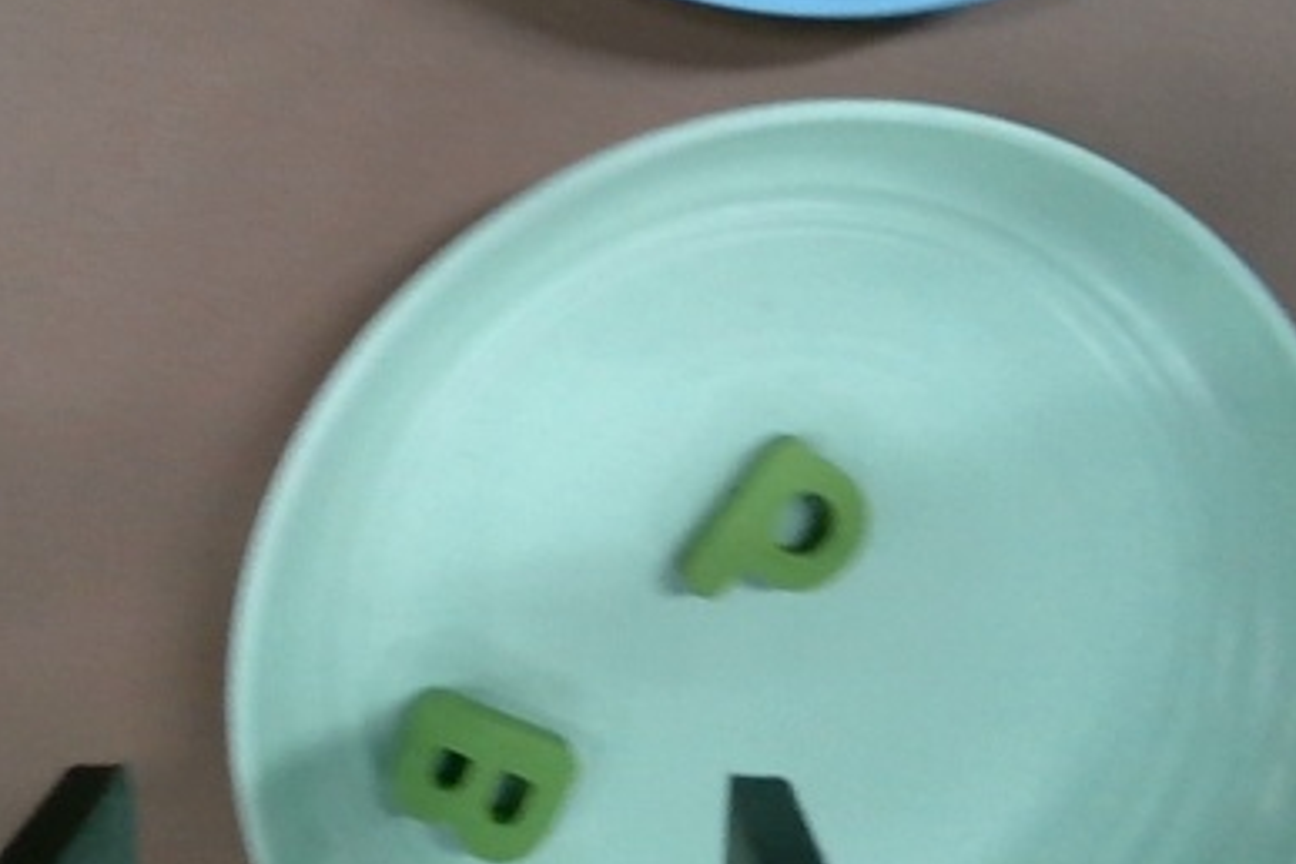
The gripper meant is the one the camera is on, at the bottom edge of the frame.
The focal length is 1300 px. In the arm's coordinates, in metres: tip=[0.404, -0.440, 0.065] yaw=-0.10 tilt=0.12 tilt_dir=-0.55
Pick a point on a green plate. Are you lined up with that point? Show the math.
Green plate: at (1073, 554)
Going straight down, the gripper lands at: (411, 673)
Offset right in the image ≈ 0.122 m
Offset up in the image ≈ 0.015 m
Image right, in the arm's axes = (cos(yaw), sin(yaw)) = (cos(-0.10), sin(-0.10)) = (0.995, -0.100)
Image up, in the arm's axes = (-sin(yaw), cos(yaw)) = (0.100, 0.995)
Move = offset right × image right + offset up × image up = 0.122 × (0.995, -0.100) + 0.015 × (0.100, 0.995) = (0.123, 0.003) m
New position = tip + move = (0.404, -0.440) + (0.123, 0.003) = (0.527, -0.437) m
Length of the move = √(0.123² + 0.003²) = 0.123 m
Lined up (within 0.02 m)? 0.123 ≥ 0.02, so no
